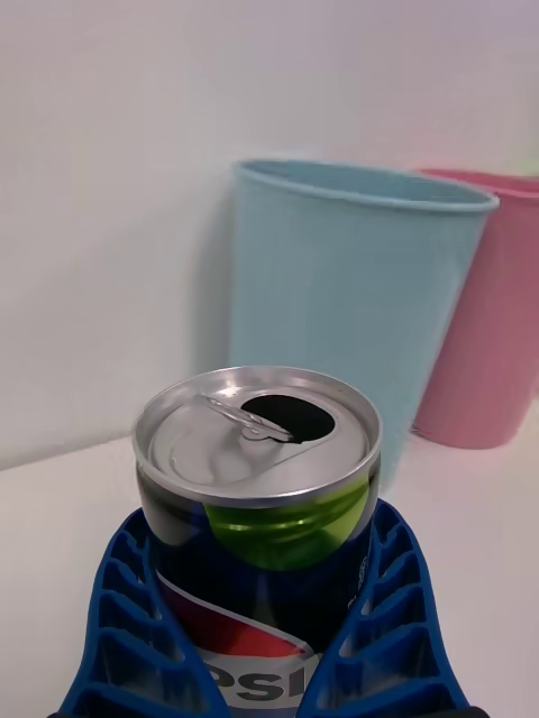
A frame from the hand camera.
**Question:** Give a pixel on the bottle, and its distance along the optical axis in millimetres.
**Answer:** The camera can't see the bottle from here.

